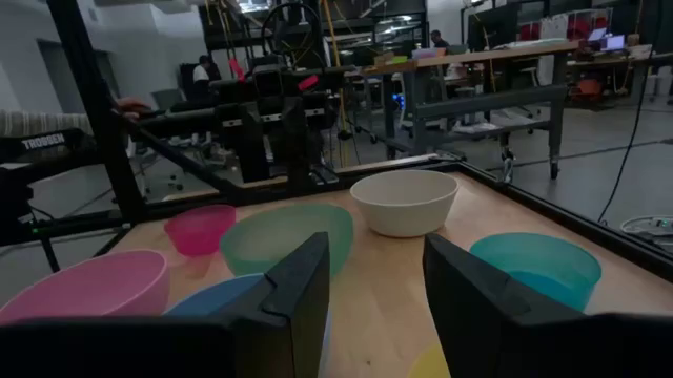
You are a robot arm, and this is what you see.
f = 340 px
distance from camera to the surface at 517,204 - 59.0cm
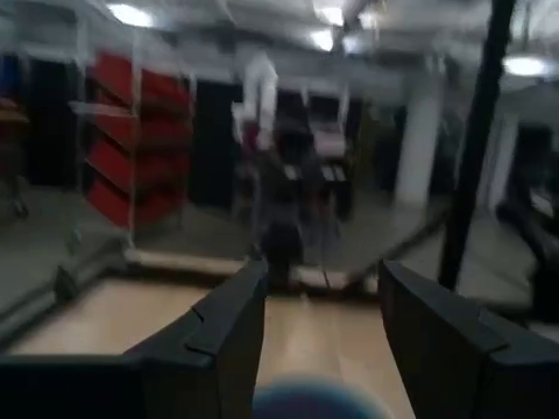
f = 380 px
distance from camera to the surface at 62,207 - 412.1cm
